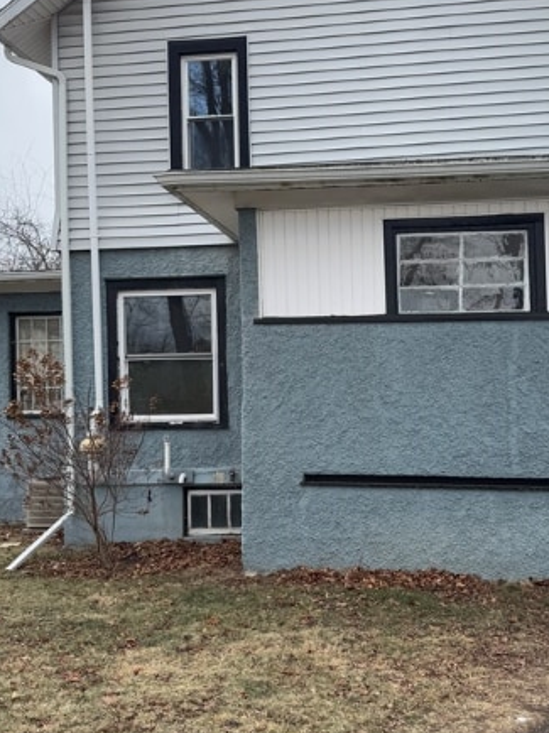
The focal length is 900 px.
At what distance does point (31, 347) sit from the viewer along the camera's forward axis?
461 inches

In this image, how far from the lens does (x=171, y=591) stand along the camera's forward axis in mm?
7607

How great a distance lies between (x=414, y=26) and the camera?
32.0 ft

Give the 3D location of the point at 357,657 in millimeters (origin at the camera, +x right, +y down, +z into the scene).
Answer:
(526, 1856, 5602)

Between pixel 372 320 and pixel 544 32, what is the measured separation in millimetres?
4135

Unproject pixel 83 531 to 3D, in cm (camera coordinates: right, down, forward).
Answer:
(-209, 182, 993)

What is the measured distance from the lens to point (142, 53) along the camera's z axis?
10328 mm

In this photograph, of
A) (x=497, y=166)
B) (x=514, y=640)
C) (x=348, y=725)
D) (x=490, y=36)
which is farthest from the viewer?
(x=490, y=36)

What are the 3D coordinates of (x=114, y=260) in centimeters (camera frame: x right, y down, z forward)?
(-180, -118, 1031)

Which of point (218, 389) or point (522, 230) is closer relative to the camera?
point (522, 230)

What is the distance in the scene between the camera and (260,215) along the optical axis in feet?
25.9

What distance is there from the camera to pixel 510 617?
640 centimetres

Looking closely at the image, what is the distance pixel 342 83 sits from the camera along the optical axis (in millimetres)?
9913

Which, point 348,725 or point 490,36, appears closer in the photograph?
point 348,725

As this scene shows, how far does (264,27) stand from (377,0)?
1274 millimetres

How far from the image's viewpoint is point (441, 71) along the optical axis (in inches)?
381

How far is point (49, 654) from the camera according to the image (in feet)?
19.5

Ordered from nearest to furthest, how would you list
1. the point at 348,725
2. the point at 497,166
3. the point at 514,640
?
the point at 348,725
the point at 514,640
the point at 497,166

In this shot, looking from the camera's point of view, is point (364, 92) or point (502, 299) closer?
point (502, 299)

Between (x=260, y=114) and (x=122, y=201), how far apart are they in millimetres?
1838

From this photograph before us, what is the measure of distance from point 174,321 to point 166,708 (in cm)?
596

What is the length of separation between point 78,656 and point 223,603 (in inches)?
58.6

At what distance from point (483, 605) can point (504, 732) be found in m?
2.36
